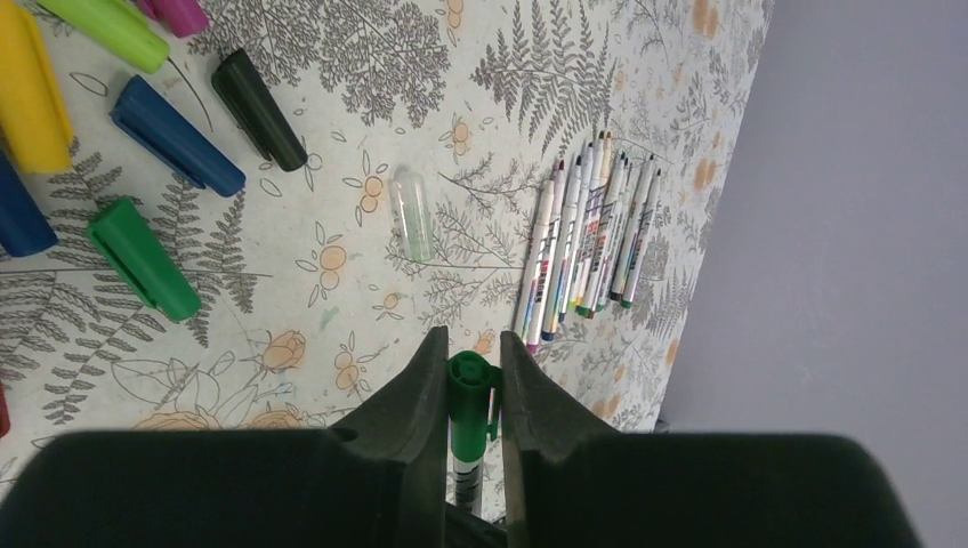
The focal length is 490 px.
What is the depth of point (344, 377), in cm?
23.3
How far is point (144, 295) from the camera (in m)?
0.155
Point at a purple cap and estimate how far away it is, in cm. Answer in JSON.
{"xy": [186, 27], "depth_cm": 14.2}
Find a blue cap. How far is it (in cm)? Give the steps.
Position in the image: (146, 117)
Opposite edges: (161, 160), (192, 127)
Size in the image = √((192 − 161)² + (160 − 127)²) = 45 px
True size ≈ 1.4 cm
Distance = focal length × true size / size in the image = 490 × 1.4 / 45 = 15.2 cm
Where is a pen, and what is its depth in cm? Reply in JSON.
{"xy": [539, 231], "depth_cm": 32.1}
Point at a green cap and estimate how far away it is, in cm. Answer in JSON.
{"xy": [472, 373], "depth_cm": 12.7}
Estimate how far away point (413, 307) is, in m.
0.258
